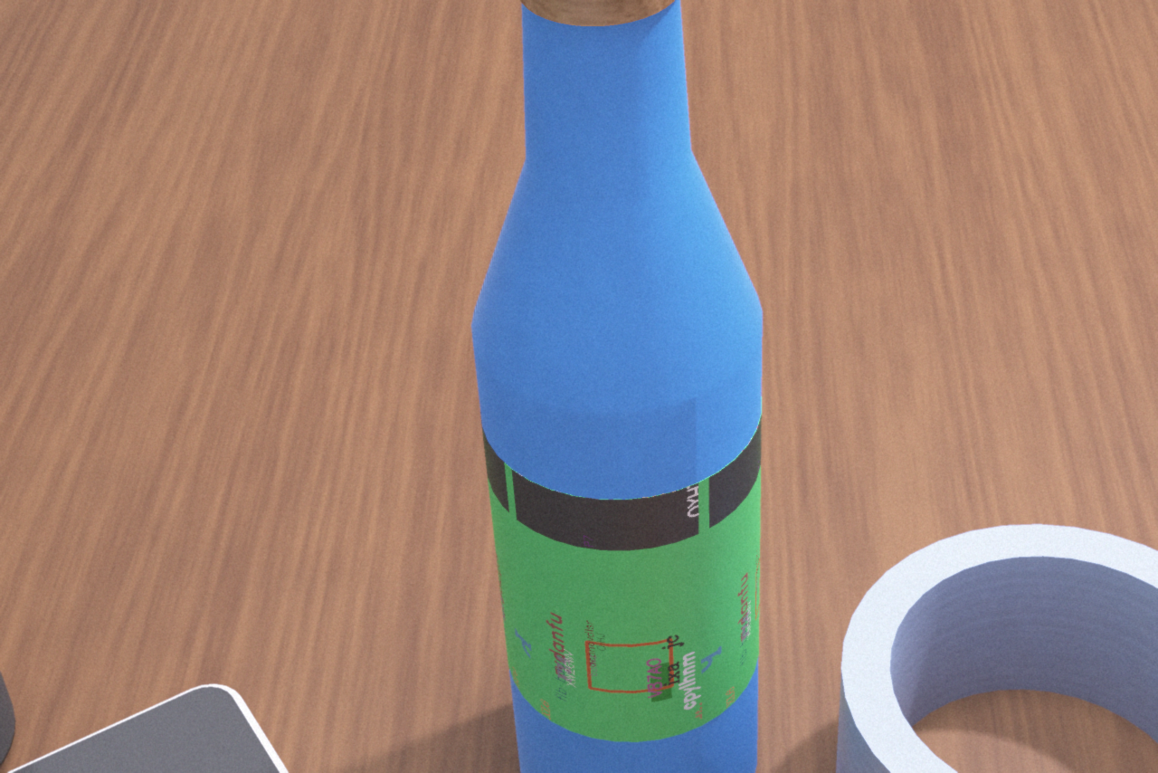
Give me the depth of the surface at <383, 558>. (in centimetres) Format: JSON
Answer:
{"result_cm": 54.2}
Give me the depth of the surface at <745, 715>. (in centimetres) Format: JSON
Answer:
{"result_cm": 45.2}
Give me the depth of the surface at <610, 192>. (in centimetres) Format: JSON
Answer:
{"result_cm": 35.7}
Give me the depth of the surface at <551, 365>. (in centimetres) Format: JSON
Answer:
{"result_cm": 37.3}
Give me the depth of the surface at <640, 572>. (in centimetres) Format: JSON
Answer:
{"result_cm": 40.1}
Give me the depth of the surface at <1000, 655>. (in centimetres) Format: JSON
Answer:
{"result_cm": 48.5}
